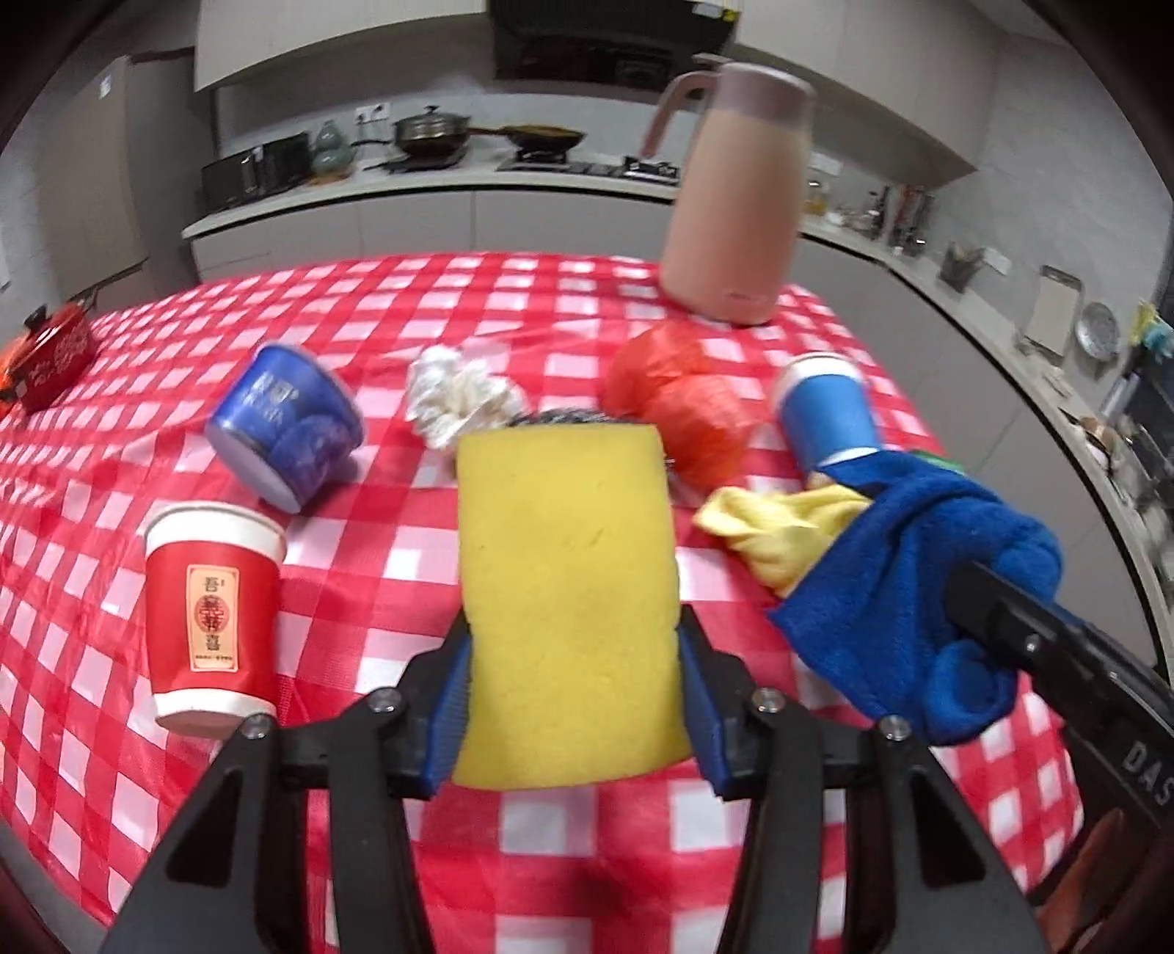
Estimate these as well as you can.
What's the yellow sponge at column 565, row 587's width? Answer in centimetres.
5.4 cm.
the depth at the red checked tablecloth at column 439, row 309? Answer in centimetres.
36.1 cm.
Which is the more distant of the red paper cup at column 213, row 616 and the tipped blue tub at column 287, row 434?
The tipped blue tub.
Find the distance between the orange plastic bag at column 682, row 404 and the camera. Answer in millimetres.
219 mm.
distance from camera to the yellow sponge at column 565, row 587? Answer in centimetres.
10.6 cm.
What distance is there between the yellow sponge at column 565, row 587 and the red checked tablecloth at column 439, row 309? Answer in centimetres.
33.9 cm.
